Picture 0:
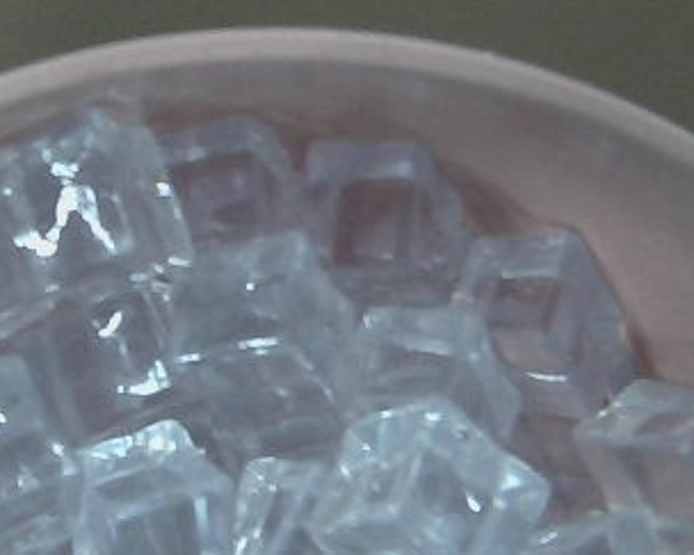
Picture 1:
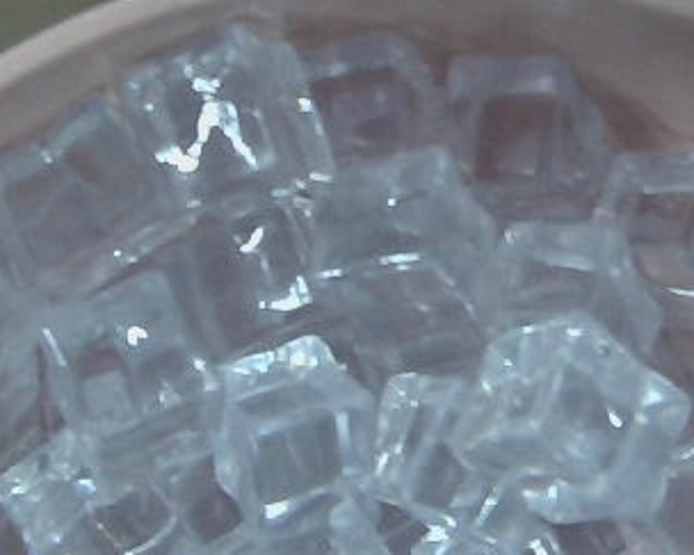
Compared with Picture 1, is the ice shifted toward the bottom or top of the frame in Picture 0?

bottom

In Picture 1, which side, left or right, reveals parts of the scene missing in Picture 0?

left

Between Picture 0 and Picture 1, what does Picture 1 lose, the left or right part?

right

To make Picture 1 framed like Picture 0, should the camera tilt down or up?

up

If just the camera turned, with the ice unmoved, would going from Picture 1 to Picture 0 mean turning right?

yes

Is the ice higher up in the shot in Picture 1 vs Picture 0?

yes

